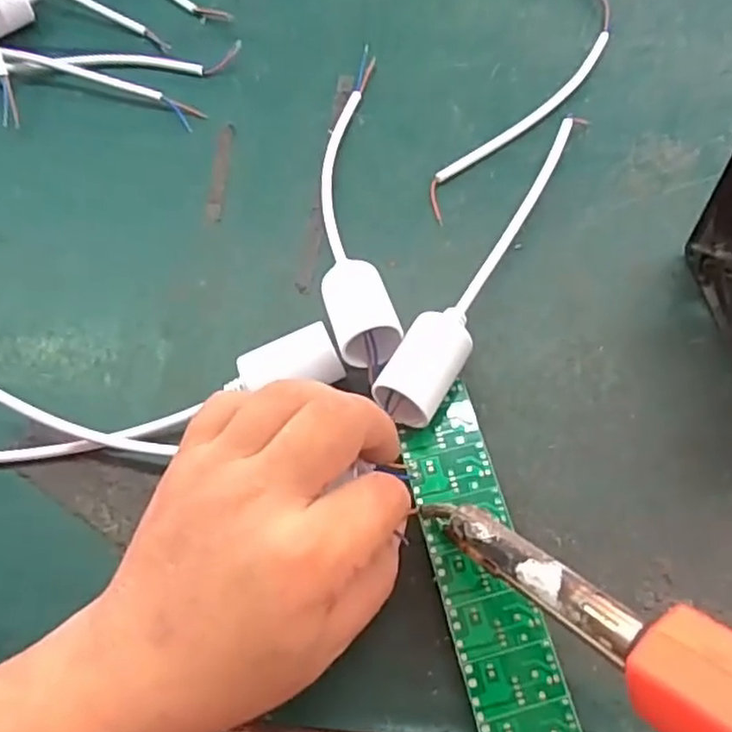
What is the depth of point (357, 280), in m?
0.329
